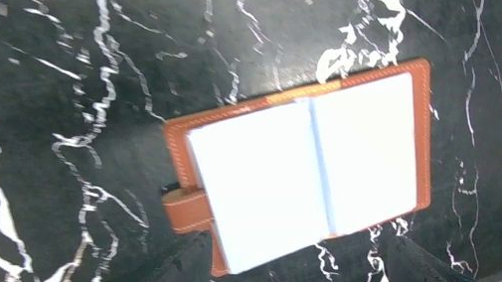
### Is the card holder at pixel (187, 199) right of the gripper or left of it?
left

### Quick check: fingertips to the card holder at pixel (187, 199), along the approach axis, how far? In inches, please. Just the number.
2.7

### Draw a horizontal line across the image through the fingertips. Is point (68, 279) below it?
yes

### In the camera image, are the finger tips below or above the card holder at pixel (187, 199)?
below

